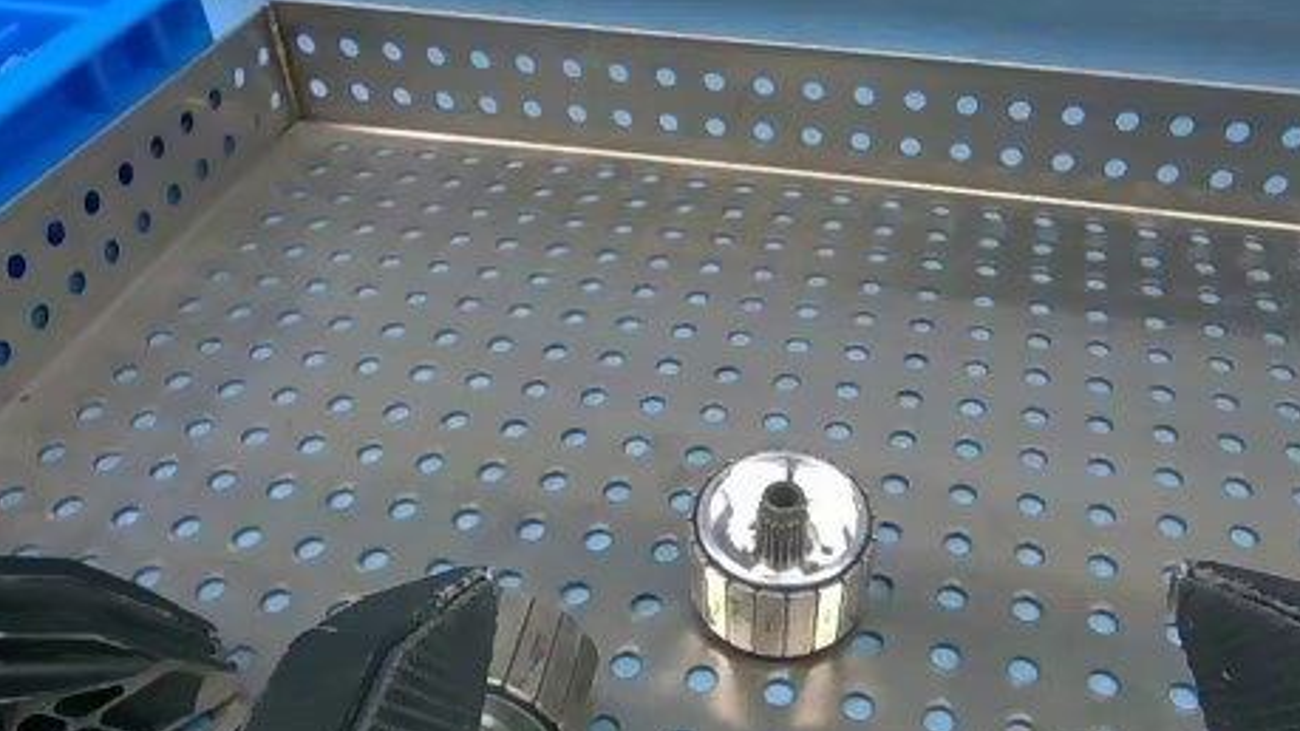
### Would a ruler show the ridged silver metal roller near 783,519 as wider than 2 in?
no

